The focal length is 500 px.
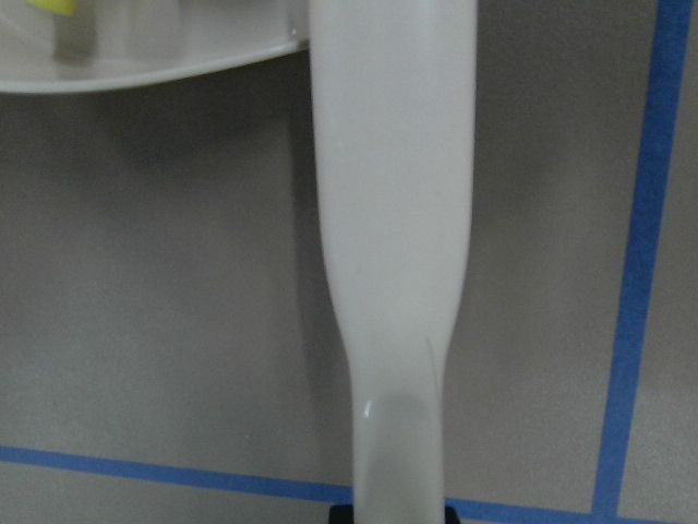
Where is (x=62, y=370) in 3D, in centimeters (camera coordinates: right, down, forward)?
(-14.1, 5.4, 24.7)

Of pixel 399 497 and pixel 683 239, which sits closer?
pixel 399 497

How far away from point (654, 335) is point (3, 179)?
0.275 metres

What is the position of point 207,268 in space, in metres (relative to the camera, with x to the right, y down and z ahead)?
(-0.061, 0.003, 0.215)

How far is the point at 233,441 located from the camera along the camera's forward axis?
9.36 inches

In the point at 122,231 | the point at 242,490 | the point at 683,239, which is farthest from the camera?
the point at 242,490

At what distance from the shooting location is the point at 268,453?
23.6cm

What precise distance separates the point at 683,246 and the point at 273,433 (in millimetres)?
183

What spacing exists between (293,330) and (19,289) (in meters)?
0.135

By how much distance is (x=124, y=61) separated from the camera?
0.195 metres

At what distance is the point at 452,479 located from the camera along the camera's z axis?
0.220 meters

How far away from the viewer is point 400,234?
11.2cm

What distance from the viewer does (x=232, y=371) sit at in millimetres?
227

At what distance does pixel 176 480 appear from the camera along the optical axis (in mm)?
252

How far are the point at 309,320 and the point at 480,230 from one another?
0.079 meters

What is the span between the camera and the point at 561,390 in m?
0.199

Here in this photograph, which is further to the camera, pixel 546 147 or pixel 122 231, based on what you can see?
pixel 122 231

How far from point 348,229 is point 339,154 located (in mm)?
17

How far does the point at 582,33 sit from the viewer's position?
0.534ft

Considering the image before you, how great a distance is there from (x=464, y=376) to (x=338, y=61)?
5.49 inches

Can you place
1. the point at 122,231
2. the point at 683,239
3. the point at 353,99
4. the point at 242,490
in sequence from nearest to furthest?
the point at 353,99 < the point at 683,239 < the point at 122,231 < the point at 242,490

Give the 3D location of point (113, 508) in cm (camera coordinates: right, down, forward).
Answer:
(-12.5, 13.1, 26.6)

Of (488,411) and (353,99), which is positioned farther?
(488,411)
